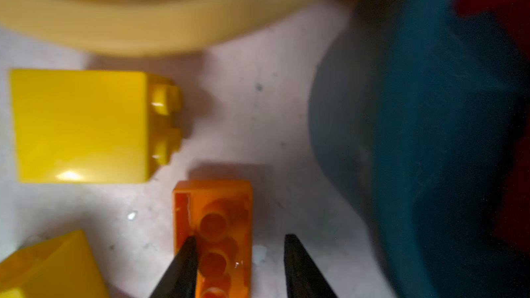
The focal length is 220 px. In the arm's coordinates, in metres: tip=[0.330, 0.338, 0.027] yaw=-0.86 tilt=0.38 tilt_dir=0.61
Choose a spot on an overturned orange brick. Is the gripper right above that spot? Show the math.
Overturned orange brick: at (225, 204)
Going straight down, the gripper lands at: (236, 245)
Gap right in the image ~ -0.004 m
Gap up in the image ~ 0.018 m
Image right, in the arm's axes = (cos(yaw), sin(yaw)) = (cos(-0.86), sin(-0.86)) = (0.652, -0.758)
Image up, in the arm's axes = (-sin(yaw), cos(yaw)) = (0.758, 0.652)
Move = gap right * image right + gap up * image up = -0.004 * (0.652, -0.758) + 0.018 * (0.758, 0.652) = (0.011, 0.015) m
Goal = tip + move = (0.330, 0.338) + (0.011, 0.015) = (0.341, 0.353) m
Length of the move = sqrt(0.011**2 + 0.015**2) = 0.019 m
Lined up (within 0.02 m)? 0.019 < 0.02, so yes
